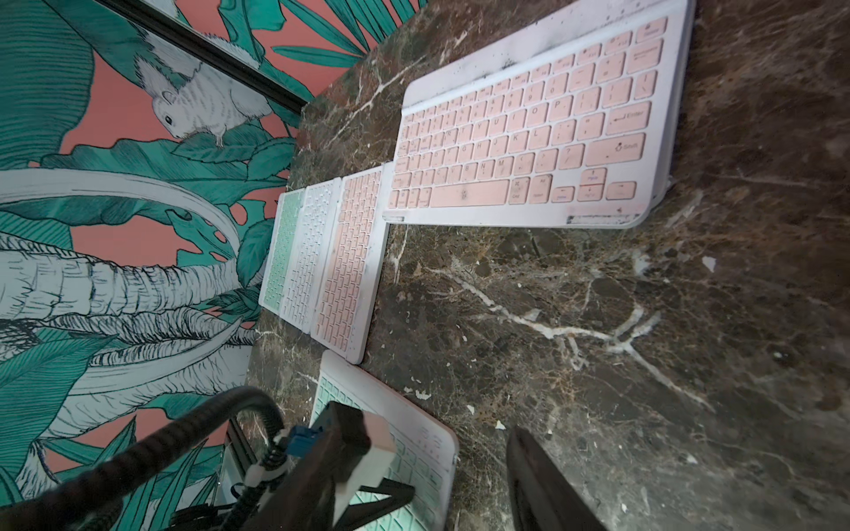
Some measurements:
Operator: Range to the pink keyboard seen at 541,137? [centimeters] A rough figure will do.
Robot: It's about 20 centimeters away.
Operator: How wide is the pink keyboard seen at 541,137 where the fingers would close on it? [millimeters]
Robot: It measures about 120 millimeters.
